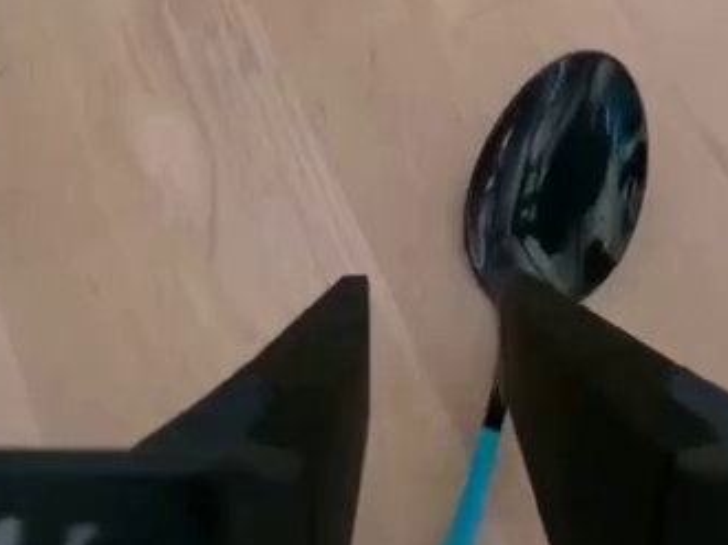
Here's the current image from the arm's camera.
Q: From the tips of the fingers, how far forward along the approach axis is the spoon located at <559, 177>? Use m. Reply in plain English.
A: The fingertips would draw even with the spoon located at <559, 177> after a forward move of 0.055 m.
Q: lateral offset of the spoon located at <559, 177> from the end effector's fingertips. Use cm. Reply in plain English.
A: Relative to the jaws, the side-to-side position of the spoon located at <559, 177> is 3.3 cm to the right.
